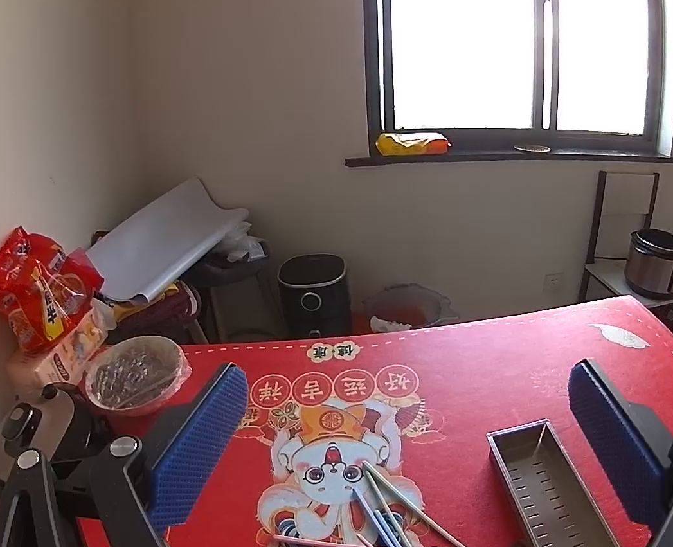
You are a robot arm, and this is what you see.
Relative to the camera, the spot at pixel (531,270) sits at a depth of 1.51 meters.
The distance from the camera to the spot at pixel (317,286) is 1.25 meters.
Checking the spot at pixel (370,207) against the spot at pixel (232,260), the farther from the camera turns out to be the spot at pixel (370,207).
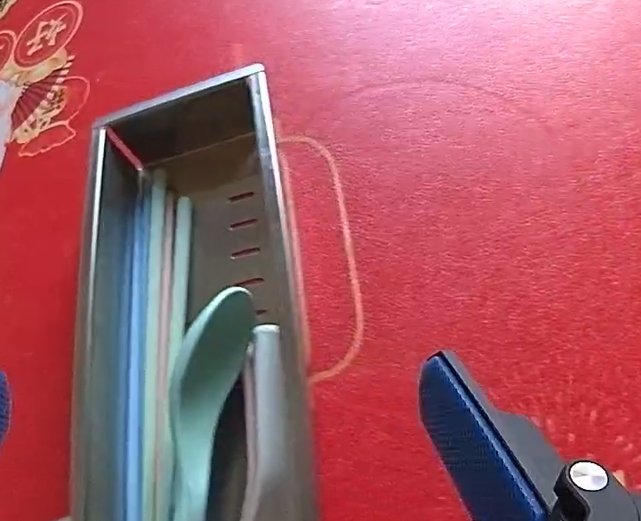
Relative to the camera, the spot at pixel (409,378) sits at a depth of 0.22 meters.
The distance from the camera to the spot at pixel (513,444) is 0.09 meters.
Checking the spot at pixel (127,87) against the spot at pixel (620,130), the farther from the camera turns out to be the spot at pixel (127,87).
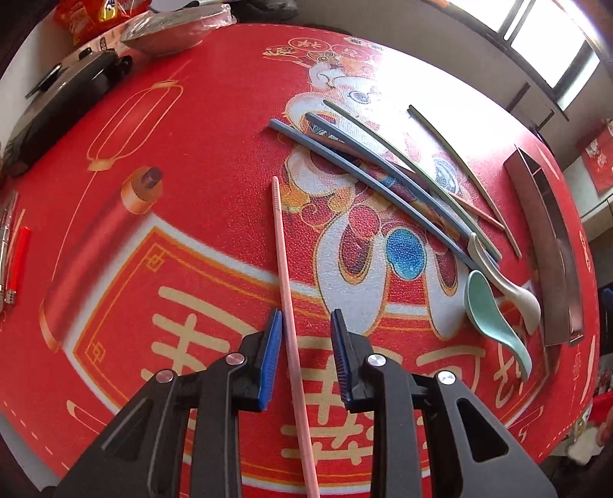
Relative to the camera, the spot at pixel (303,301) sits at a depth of 0.14 meters.
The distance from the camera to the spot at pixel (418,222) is 0.17 meters.
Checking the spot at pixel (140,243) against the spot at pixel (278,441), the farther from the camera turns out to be the spot at pixel (140,243).
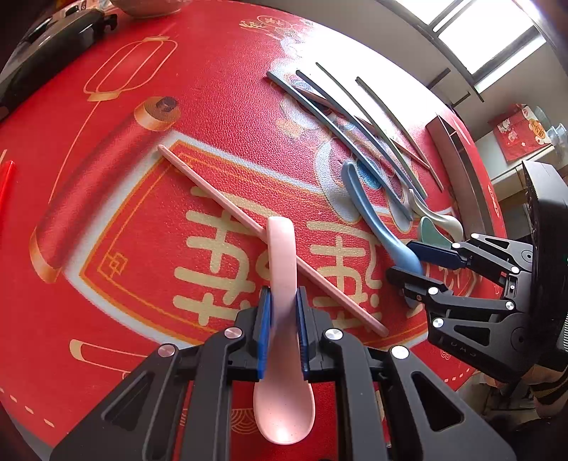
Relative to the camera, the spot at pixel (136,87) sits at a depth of 0.14 meters.
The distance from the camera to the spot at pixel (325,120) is 0.20 meters.
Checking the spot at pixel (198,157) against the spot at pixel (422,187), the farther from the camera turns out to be the spot at pixel (422,187).
